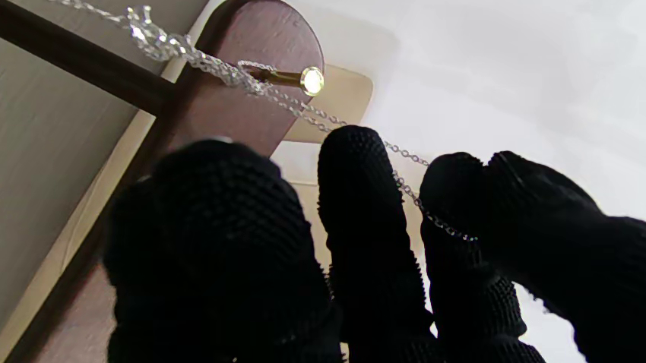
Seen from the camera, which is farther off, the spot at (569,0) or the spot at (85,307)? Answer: spot at (569,0)
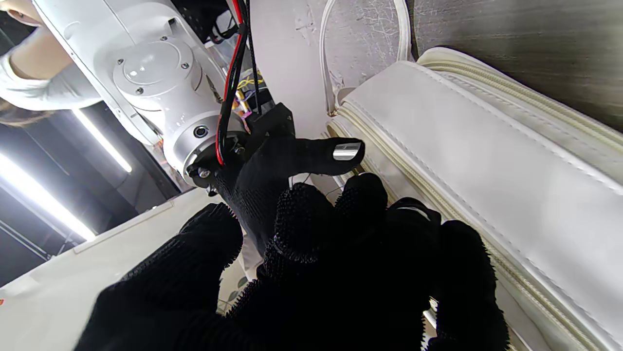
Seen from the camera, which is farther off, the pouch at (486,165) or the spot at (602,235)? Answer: pouch at (486,165)
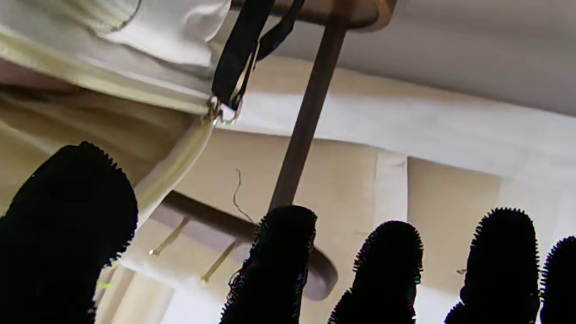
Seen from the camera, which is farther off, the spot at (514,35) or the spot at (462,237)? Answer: spot at (462,237)
